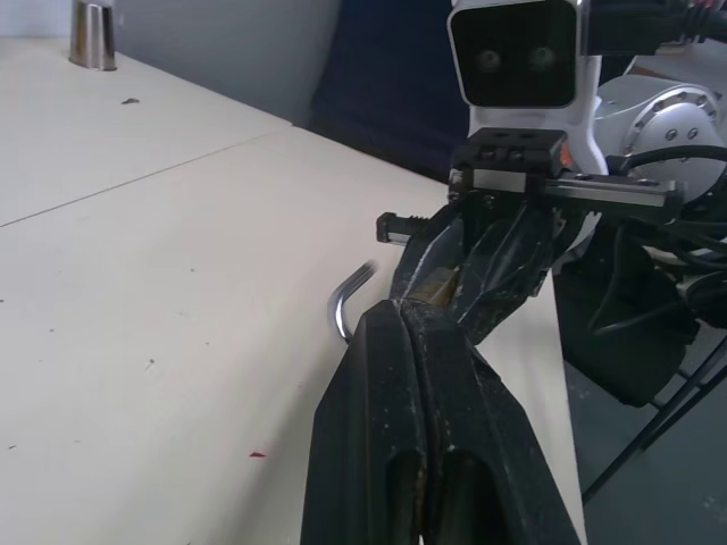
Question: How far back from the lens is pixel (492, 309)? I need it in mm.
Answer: 124 millimeters

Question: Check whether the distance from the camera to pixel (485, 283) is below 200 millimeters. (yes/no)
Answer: yes

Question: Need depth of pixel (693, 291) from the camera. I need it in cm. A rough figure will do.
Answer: 29 centimeters

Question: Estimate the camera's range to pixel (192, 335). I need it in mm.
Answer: 234 millimeters

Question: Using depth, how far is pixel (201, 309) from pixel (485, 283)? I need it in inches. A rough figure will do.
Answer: 7 inches

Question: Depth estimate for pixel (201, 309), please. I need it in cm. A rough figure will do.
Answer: 25 centimeters

